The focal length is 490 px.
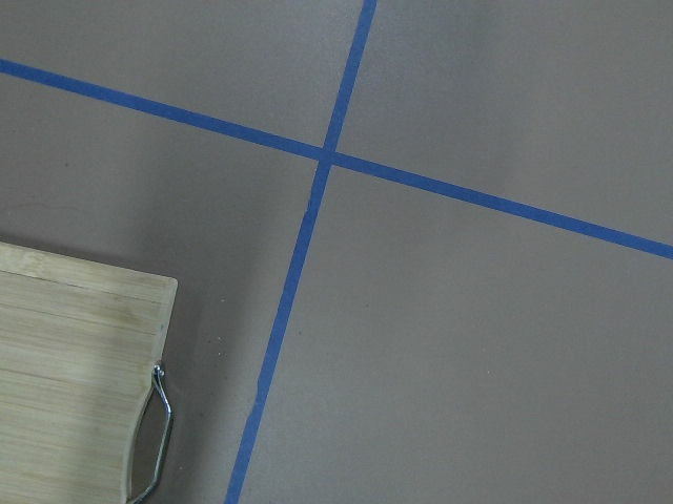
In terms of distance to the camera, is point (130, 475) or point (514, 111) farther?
point (514, 111)

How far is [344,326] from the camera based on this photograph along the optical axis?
375 mm

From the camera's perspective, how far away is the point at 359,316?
0.375 meters

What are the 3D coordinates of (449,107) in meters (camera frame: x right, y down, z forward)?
(0.089, -0.113, 0.385)

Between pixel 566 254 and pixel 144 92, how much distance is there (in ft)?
1.158

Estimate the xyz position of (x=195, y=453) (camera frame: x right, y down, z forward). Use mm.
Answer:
(-107, 153, 365)

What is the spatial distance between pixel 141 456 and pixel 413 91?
34.8 centimetres

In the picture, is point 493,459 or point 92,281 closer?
point 92,281

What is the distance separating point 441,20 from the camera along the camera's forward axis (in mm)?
387

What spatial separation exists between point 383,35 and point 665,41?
23.4cm

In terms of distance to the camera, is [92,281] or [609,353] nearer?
[92,281]

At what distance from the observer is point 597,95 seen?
1.287 ft

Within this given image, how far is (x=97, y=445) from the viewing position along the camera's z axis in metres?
0.344

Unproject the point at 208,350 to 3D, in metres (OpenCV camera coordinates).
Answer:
(-0.097, 0.076, 0.368)

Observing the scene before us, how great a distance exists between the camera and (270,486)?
0.367 m

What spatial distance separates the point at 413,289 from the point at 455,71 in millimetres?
176

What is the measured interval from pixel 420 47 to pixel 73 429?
1.268 feet

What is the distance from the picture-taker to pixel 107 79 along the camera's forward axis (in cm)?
37.0

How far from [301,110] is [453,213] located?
144 mm

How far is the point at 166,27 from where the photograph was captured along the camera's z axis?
0.373 m

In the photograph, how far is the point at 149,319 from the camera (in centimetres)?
34.9
